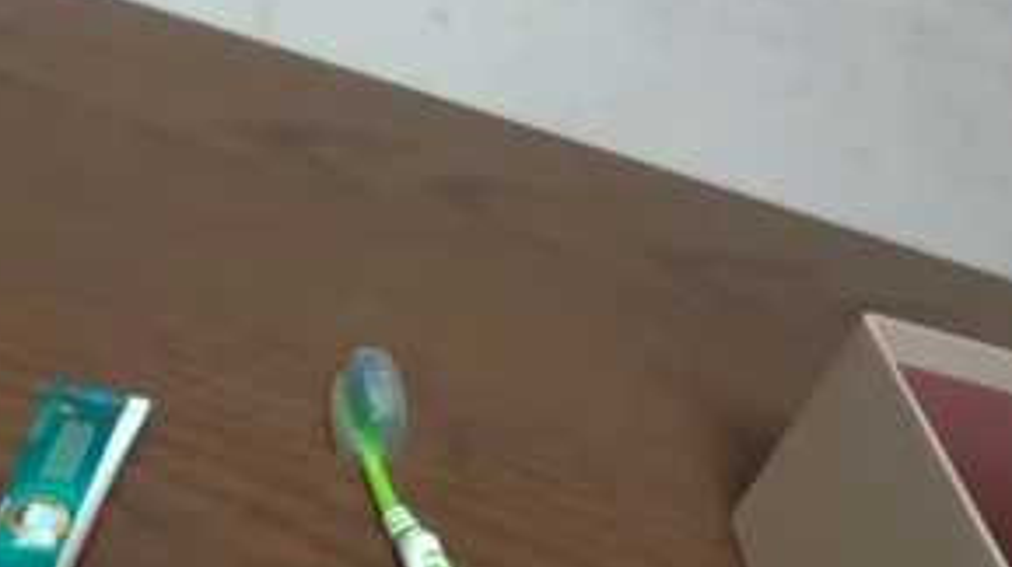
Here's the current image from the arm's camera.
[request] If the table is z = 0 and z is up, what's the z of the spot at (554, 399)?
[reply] 0.0cm
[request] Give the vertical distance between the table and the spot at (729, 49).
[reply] 7.4cm
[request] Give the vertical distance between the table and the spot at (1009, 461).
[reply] 5.4cm
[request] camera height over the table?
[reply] 24.2cm
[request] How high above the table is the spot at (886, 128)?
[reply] 6.0cm
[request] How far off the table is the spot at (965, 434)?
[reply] 6.0cm
